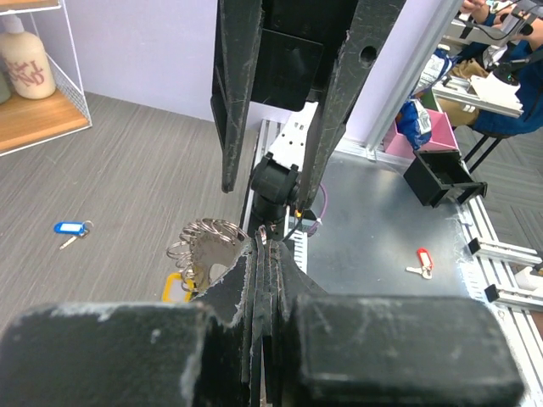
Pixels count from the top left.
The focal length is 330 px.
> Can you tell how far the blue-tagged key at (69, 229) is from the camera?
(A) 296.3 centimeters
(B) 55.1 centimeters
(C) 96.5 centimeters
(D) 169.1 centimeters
(B)
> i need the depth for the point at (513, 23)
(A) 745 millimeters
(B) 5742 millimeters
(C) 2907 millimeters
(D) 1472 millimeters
(A)
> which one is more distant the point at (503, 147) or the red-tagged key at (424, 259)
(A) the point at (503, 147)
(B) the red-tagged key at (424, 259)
(A)
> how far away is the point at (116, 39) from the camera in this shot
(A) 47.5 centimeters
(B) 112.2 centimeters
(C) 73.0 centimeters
(C)
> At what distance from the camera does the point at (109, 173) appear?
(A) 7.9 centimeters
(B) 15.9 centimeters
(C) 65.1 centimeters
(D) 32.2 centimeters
(C)
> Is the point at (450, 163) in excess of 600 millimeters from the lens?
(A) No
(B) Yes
(B)
